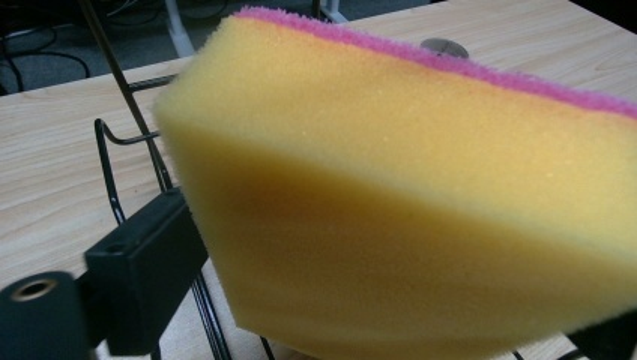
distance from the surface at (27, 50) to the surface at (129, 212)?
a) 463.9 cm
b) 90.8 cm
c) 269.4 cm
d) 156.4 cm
d)
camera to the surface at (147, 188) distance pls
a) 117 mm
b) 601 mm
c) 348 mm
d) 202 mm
d)
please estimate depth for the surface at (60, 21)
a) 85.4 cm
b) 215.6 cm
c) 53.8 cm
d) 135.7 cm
d)
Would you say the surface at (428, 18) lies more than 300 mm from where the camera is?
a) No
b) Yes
b)
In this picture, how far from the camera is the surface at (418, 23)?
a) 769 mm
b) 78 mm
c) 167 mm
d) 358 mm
d)
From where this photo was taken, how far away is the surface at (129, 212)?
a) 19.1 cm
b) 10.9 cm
a)
